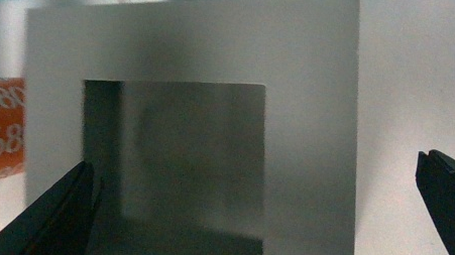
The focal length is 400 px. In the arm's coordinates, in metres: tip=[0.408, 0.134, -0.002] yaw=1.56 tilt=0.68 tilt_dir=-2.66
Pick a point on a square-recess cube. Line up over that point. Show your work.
Square-recess cube: at (313, 91)
Going straight down, the gripper lands at: (250, 159)
Error right in the image ≈ 0.018 m
Error up in the image ≈ 0.018 m
Image right, in the arm's axes = (cos(yaw), sin(yaw)) = (cos(1.56), sin(1.56)) = (0.011, 1.000)
Image up, in the arm's axes = (-sin(yaw), cos(yaw)) = (-1.000, 0.011)
Move = error right × image right + error up × image up = 0.018 × (0.011, 1.000) + 0.018 × (-1.000, 0.011) = (-0.018, 0.018) m
Target = tip + move = (0.408, 0.134) + (-0.018, 0.018) = (0.390, 0.152) m
Length of the move = √((-0.018)² + 0.018²) = 0.025 m
Already lined up (within 0.02 m)? 0.025 ≥ 0.02, so no
